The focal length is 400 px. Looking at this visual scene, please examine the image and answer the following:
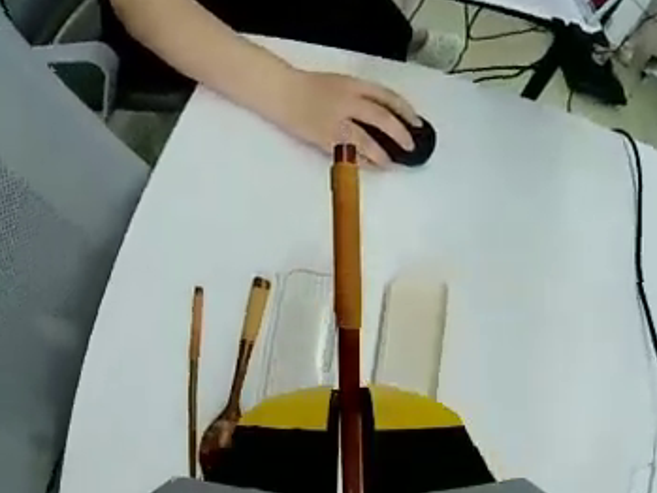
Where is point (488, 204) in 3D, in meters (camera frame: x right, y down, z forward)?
(0.166, -0.042, 0.388)

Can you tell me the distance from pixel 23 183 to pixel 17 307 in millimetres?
108

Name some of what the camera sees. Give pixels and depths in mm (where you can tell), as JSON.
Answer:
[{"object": "tray", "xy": [298, 332], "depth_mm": 333}, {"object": "spoon", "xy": [238, 373], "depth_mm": 314}, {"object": "black cable", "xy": [652, 335]}, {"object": "black mouse", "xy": [424, 142], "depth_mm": 383}]

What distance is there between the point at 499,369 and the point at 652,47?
260.3 cm

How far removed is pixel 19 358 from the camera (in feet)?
0.888

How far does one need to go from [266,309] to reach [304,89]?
0.213m

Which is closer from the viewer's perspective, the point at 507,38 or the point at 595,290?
the point at 595,290

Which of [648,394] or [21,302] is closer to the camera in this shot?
[21,302]

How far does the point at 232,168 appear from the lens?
0.384 m

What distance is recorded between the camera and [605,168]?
0.418 m

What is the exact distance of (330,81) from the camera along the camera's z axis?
0.367m

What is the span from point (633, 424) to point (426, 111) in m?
0.435

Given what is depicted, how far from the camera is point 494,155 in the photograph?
0.409 m

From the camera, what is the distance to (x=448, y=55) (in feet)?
3.199

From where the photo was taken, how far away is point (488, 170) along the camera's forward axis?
0.402m

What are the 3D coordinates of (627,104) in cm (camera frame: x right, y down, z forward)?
(153.0, -69.0, 151.3)

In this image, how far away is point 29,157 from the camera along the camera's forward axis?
254mm

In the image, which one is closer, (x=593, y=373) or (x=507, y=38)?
(x=593, y=373)
